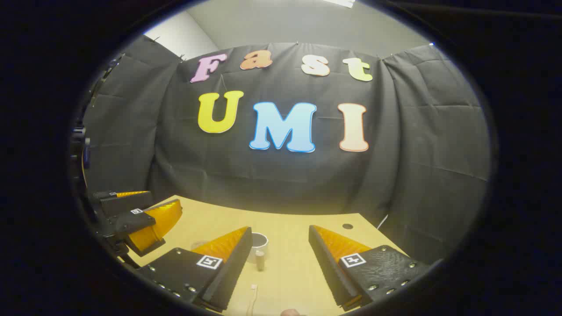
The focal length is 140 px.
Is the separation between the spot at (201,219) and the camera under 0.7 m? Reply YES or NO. YES.
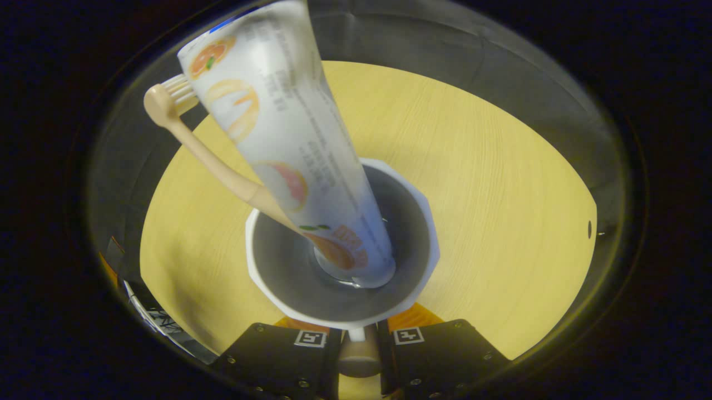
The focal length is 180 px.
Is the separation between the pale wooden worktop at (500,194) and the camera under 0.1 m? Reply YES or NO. NO.
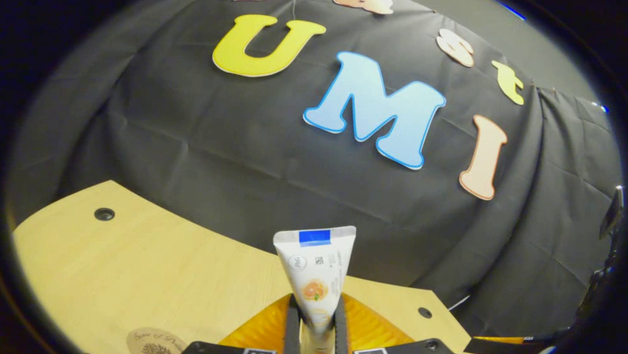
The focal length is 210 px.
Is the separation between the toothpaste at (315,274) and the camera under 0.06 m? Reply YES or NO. NO.
